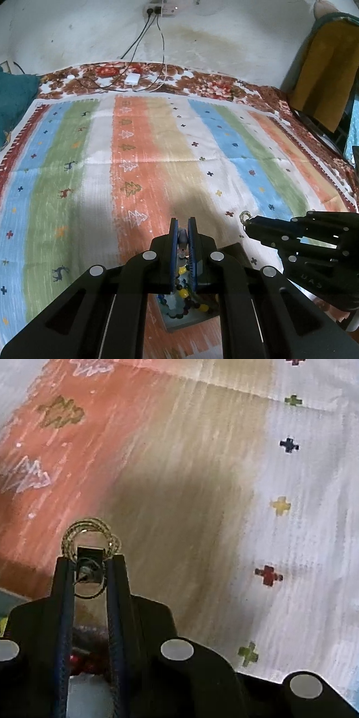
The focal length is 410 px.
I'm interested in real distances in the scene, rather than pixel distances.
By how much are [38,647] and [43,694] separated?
0.044 feet

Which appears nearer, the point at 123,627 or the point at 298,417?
the point at 123,627

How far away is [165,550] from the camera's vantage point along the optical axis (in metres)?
0.278

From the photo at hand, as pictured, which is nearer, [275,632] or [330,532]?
[275,632]

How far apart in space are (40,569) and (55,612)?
0.180 m

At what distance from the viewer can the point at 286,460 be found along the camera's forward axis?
0.319m

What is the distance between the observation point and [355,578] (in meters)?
0.276

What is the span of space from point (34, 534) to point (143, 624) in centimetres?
20.0

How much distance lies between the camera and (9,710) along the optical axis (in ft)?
0.221

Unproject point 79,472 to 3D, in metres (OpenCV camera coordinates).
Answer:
(-0.074, -0.048, 0.298)

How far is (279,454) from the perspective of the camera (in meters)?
0.322

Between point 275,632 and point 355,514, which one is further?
point 355,514

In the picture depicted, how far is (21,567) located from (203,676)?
0.213 metres

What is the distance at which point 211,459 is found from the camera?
0.315m

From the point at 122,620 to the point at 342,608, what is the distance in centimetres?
21.4

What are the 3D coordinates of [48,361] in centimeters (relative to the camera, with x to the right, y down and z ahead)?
(-12.3, -16.9, 35.4)

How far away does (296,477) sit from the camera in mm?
312

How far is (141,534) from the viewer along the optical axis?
282 mm

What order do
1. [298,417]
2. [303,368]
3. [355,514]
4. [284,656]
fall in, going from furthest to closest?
[303,368]
[298,417]
[355,514]
[284,656]

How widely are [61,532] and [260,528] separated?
13.9 centimetres

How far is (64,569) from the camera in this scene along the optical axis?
0.113 metres

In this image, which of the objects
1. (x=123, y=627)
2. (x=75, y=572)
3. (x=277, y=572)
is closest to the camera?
(x=123, y=627)

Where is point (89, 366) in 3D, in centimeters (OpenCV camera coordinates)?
(-8.1, -15.9, 35.4)
